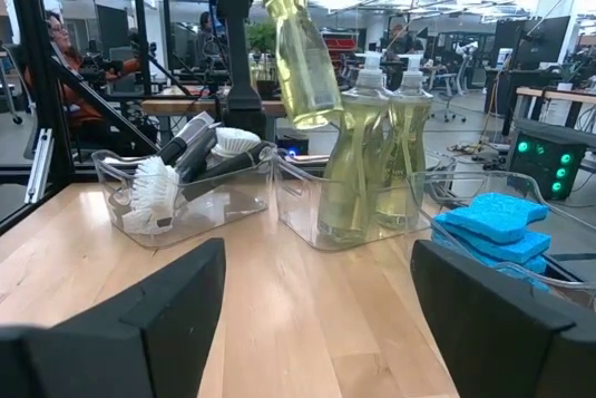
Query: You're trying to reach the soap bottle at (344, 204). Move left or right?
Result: right
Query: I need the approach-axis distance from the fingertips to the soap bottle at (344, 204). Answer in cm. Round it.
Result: 36 cm
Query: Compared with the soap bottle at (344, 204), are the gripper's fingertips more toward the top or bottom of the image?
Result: bottom
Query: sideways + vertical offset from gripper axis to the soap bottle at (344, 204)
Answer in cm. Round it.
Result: right 7 cm / down 12 cm
